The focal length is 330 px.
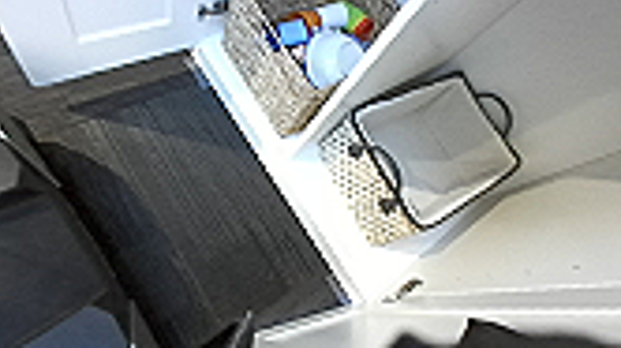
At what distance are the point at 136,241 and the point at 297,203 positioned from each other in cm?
36.7

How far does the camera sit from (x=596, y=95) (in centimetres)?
62.5

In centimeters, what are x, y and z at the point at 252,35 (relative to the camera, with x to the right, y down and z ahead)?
(-12.8, -30.4, 71.4)

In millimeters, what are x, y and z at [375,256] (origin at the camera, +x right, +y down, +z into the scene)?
(157, 198, 790)

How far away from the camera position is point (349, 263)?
2.503 ft

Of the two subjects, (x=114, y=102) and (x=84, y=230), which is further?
(x=114, y=102)

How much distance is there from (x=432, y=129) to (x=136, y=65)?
2.544ft

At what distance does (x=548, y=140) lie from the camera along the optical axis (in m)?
0.719

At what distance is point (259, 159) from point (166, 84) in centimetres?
31.0

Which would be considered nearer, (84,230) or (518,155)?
(84,230)

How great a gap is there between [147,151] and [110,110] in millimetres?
134

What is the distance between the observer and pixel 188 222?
0.742 meters

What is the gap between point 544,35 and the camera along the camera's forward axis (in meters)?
0.642

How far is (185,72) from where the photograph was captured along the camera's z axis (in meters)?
0.868

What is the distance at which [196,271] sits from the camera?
71.4cm

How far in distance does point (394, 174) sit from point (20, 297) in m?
0.626

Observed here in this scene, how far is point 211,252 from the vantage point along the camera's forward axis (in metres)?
0.738

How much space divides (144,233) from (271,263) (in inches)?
11.52

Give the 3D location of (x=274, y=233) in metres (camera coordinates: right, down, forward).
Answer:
(-0.088, 0.149, 0.808)

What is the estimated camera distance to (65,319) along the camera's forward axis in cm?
40.0

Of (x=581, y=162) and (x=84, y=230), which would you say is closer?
(x=84, y=230)
